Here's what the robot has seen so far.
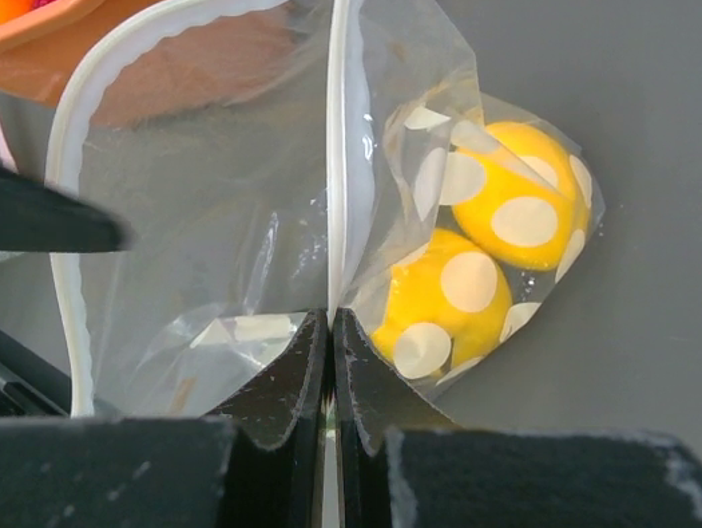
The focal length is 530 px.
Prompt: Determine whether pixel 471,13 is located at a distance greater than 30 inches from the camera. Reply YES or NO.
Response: NO

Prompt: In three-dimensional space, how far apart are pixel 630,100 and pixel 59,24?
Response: Approx. 13.1 inches

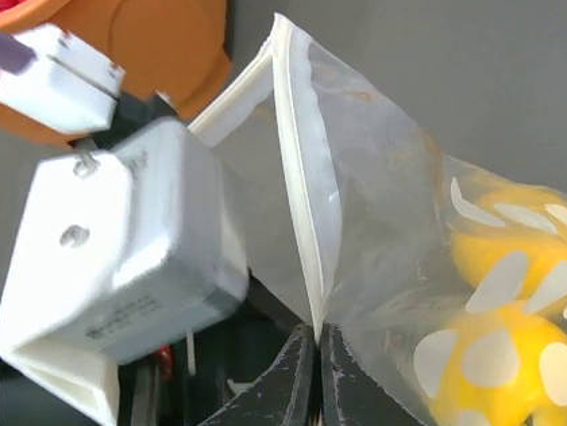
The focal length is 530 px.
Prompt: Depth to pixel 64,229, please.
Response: Approx. 4.5 inches

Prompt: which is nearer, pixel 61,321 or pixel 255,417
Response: Pixel 255,417

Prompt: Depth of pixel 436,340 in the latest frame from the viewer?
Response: Approx. 10.1 inches

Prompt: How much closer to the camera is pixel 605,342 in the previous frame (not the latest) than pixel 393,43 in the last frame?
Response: 5.2 inches

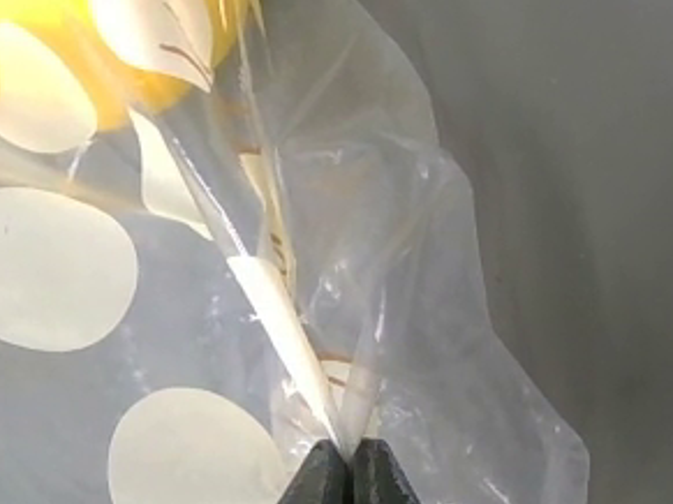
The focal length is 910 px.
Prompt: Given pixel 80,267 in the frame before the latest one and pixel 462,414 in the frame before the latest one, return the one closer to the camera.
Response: Pixel 80,267 in the frame before the latest one

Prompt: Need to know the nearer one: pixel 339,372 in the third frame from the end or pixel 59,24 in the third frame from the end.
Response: Pixel 339,372 in the third frame from the end

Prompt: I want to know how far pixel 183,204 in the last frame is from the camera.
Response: Approx. 7.8 inches

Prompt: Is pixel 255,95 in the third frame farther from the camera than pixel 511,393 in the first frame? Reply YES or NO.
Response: NO

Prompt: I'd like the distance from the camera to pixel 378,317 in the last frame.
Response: Approx. 6.6 inches

